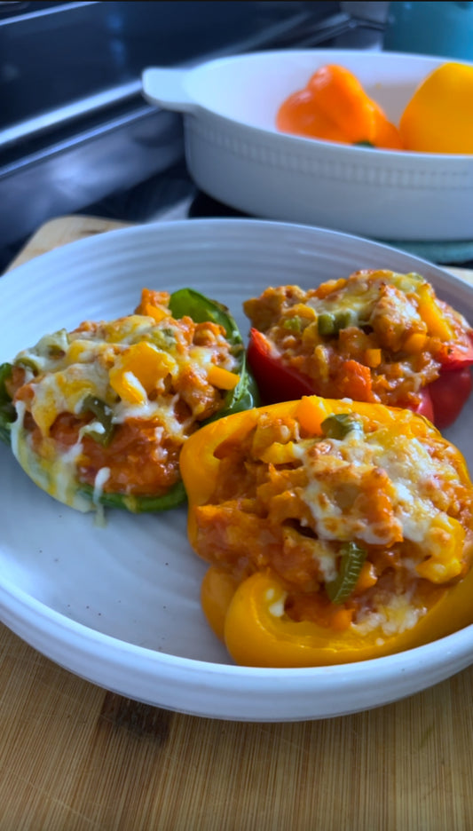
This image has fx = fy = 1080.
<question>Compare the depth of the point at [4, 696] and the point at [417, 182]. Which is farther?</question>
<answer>The point at [417, 182].</answer>
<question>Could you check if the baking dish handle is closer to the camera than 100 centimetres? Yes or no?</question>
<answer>Yes.</answer>
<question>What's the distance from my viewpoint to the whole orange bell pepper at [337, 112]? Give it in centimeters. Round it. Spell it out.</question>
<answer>Seventy-two centimetres.</answer>
